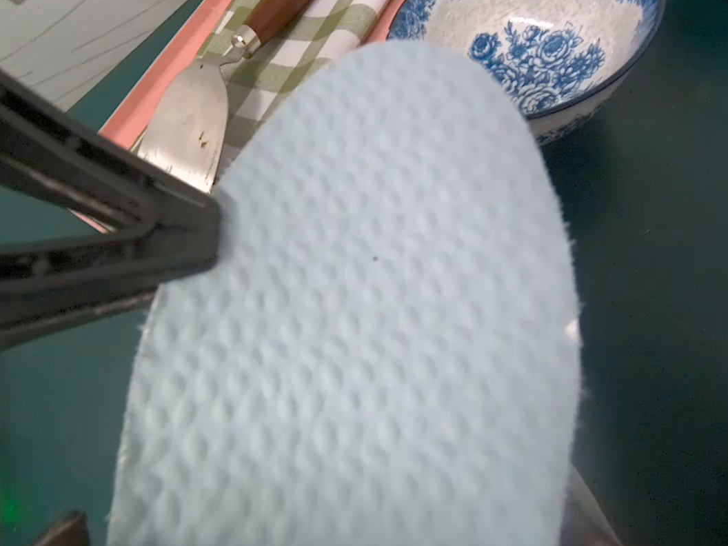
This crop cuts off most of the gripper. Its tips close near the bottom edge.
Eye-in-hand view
### In gripper terms, how much left/right and up/down until the tool tip points at the spatula? In inches, please. Format: JSON Count left and down as positive.
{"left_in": 3.4, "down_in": -1.0}

### Along the gripper's forward direction, how far do the fingertips have left to the spatula? In inches, please. Format: JSON
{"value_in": 11.2}

